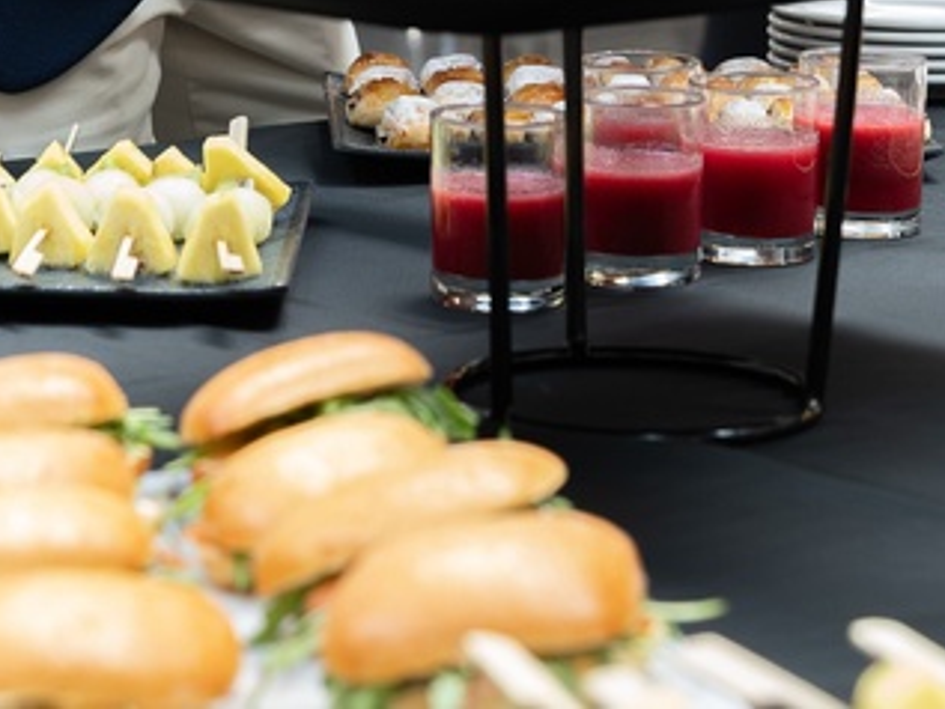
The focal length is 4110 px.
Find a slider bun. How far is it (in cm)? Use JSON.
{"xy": [481, 594], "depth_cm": 125.8}
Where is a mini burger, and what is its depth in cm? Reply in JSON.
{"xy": [400, 507], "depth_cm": 133.6}
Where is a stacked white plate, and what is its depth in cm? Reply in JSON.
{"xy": [928, 31], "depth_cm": 237.6}
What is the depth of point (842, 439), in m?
1.627
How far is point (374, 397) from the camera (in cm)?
148.7
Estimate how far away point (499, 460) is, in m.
1.379
